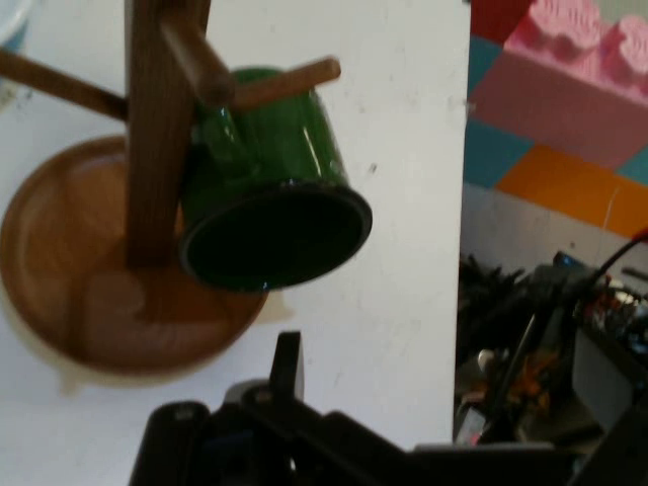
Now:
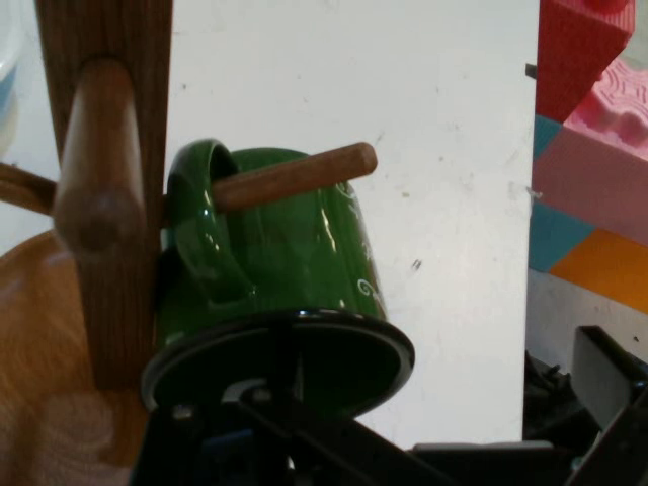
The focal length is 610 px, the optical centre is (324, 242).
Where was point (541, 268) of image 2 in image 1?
[486, 184]
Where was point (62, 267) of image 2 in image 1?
[87, 176]
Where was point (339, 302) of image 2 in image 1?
[317, 174]
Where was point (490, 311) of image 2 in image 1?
[433, 203]
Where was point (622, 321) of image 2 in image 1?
[559, 229]
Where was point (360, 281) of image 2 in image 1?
[331, 163]
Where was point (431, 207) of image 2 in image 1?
[384, 120]
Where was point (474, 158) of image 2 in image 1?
[418, 77]
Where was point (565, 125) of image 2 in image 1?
[505, 45]
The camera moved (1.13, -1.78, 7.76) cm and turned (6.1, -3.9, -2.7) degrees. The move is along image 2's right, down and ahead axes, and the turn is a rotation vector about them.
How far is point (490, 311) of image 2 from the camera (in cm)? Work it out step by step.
In image 1: (433, 203)
Lens distortion: small
Without the rotation = (433, 203) rotated by (-6.1, 3.9, 2.7) degrees = (477, 274)
Parallax in y = 274 - 311 = -37 px
Pixels from centre = 274 - 242 = 32 px
Depth = (focal length * move down - pixels from centre * move ahead) / parallax = (610 * (-1.78) - 32 * 7.76) / (-37) = (-1085.8 - 248.32) / (-37) = -1334.12 / (-37) = 36.1 cm
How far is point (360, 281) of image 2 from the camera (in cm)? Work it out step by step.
In image 1: (331, 163)
Lens distortion: small
Without the rotation = (331, 163) rotated by (-6.1, 3.9, 2.7) degrees = (375, 230)
Parallax in y = 230 - 281 = -51 px
Pixels from centre = 230 - 242 = -12 px
Depth = (focal length * move down - pixels from centre * move ahead) / parallax = (610 * (-1.78) - (-12) * 7.76) / (-51) = (-1085.8 - (-93.12)) / (-51) = -992.68 / (-51) = 19.5 cm
